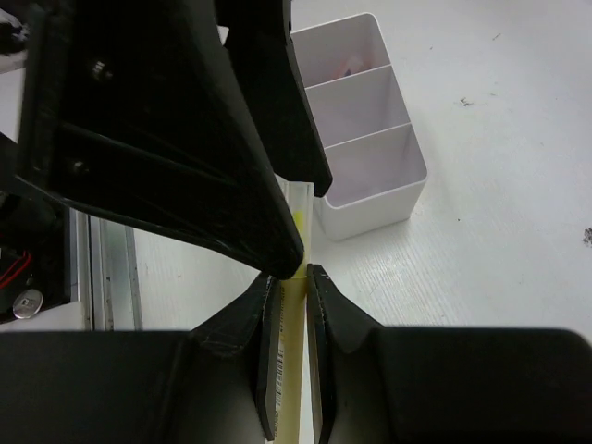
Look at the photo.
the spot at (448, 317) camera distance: 32.2 cm
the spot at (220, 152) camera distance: 10.1 cm
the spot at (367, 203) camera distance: 31.0 cm
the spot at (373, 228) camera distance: 36.3 cm
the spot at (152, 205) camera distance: 11.1 cm
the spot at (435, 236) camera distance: 35.8 cm
